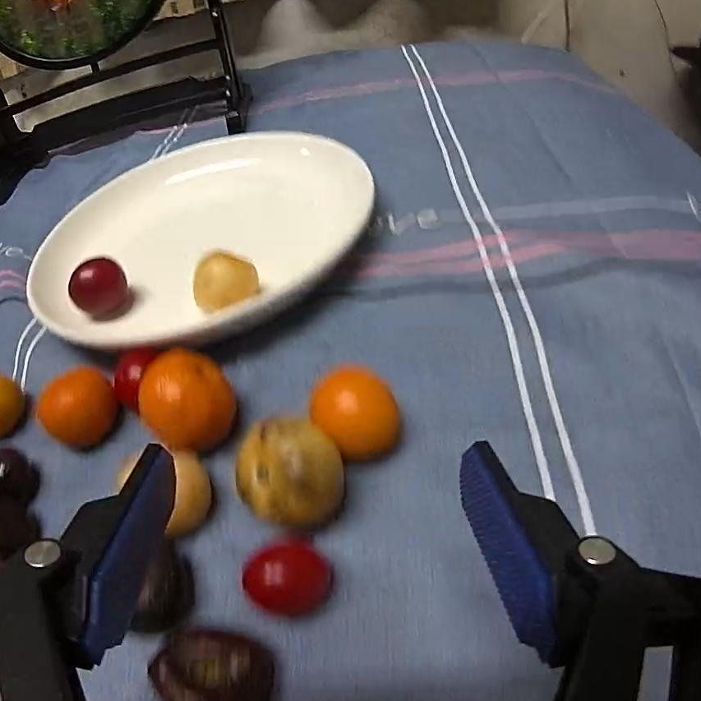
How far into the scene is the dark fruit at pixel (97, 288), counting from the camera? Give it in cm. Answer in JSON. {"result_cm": 28.7}
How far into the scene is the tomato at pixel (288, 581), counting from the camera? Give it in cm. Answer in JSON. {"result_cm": 15.4}
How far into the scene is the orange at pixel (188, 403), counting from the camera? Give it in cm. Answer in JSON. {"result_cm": 21.0}
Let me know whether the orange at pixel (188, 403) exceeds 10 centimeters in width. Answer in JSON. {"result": false}
